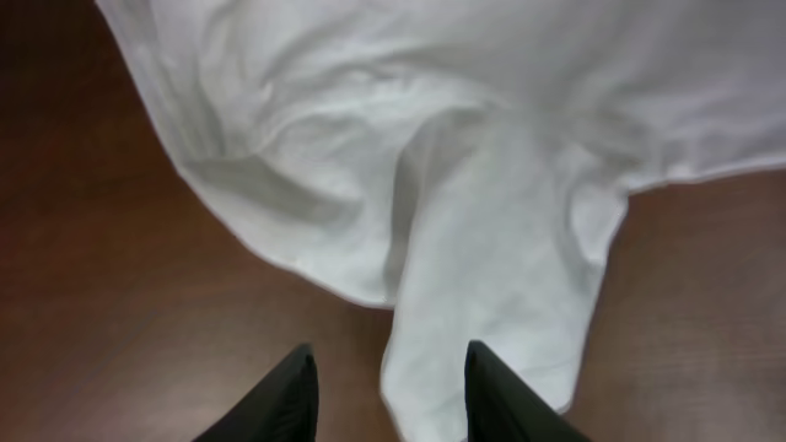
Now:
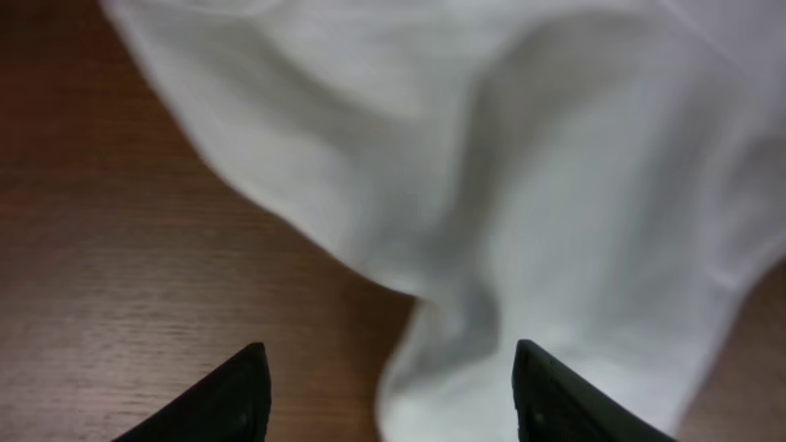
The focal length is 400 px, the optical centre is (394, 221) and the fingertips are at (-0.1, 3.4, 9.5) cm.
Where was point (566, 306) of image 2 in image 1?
[478, 297]
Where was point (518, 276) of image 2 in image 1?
[447, 282]
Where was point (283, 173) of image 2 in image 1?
[291, 246]
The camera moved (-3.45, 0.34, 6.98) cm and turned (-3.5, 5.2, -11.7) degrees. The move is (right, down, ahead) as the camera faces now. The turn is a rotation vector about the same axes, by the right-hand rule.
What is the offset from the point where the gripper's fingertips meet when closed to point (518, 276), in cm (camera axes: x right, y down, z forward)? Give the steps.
Same point in image 1: (447, 282)
Lens distortion: small
With the camera's turn undone = (447, 282) rotated by (3.5, -5.2, 11.7) degrees = (400, 263)
Shift in x = 400 - 518 = -118 px
Pixels from centre = 400 - 394 = 6 px
Depth = (focal length * move right - pixels from centre * move ahead) / shift = (400 * (-3.45) - 6 * 6.98) / (-118) = (-1380 - 41.88) / (-118) = -1421.88 / (-118) = 12.0 cm
Right of the camera = (x - centre x) * depth / focal length = (518 - 394) * 12.0 / 400 = 3.7 cm
Down from the camera = (y - centre y) * depth / focal length = (276 - 221) * 12.0 / 400 = 1.6 cm
From the fingertips = (right, down, depth) - fingertips = (3.7, 1.6, 12.0) - (-0.1, 3.4, 9.5) = (3.8, -1.8, 2.5) cm
If I closed now, would that point be between the fingertips? no
